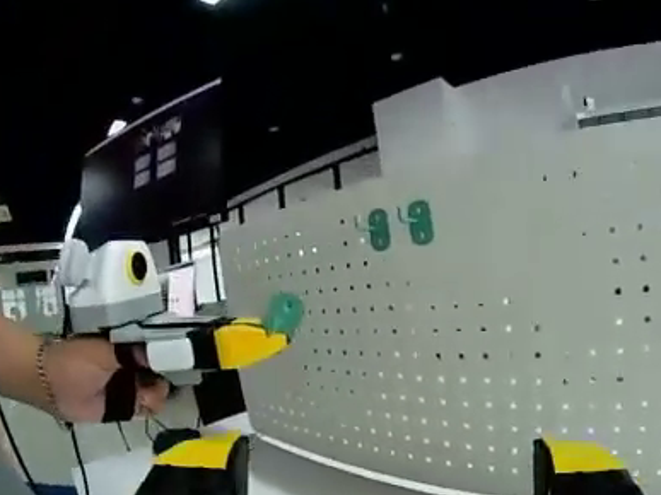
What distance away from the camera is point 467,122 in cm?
272.9

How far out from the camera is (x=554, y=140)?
0.854 feet

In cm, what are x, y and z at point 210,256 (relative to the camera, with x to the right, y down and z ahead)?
(-192.8, 12.9, 559.0)

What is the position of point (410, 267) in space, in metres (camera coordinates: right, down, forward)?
(0.082, 0.020, 0.364)

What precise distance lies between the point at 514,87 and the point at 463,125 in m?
0.550

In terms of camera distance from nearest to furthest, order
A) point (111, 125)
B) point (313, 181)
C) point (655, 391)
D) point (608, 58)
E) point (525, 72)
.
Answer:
point (655, 391)
point (608, 58)
point (525, 72)
point (111, 125)
point (313, 181)

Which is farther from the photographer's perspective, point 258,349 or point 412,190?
point 412,190

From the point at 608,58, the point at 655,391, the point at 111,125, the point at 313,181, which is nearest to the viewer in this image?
the point at 655,391

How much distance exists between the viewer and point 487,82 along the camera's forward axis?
8.534 ft

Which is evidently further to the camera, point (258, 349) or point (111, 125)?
point (111, 125)

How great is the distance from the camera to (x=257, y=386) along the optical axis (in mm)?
570

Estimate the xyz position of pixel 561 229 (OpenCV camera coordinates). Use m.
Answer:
(0.193, -0.018, 0.261)

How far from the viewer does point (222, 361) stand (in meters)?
0.225

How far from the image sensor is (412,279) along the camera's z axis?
363 millimetres

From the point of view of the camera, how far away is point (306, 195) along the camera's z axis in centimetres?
451.4

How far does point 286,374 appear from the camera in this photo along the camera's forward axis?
20.21 inches

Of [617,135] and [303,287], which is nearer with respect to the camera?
[617,135]

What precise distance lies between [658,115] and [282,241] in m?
2.442

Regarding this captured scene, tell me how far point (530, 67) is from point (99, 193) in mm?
2974

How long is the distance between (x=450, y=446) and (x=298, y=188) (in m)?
4.425

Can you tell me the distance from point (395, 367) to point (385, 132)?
9.730 feet

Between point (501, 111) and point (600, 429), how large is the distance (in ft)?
9.353

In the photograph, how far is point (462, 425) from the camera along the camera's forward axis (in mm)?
325
